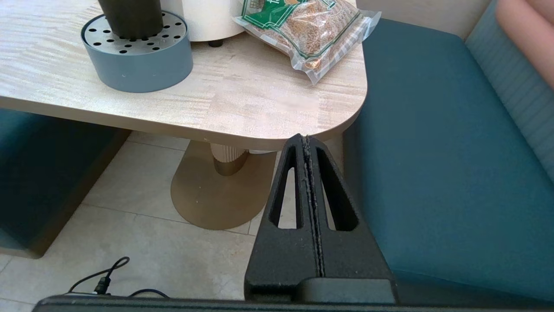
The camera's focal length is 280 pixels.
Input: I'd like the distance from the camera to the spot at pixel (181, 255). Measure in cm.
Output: 89.8
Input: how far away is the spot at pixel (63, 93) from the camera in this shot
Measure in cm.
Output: 34.0
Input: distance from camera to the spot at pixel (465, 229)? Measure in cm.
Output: 62.4
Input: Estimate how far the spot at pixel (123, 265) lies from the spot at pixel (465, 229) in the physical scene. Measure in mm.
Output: 956
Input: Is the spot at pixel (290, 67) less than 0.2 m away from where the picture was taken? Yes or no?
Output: no
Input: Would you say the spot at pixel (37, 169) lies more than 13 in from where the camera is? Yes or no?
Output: yes
